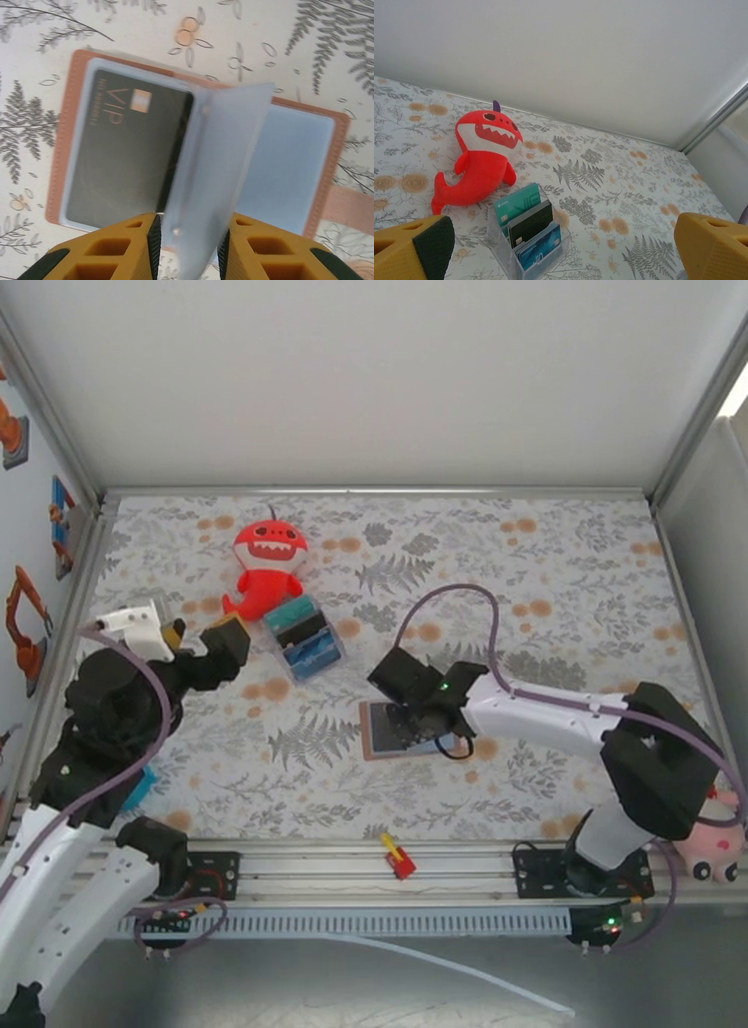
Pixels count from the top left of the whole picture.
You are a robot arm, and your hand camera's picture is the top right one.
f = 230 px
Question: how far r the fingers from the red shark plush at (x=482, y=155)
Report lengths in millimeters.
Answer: roughly 327 mm

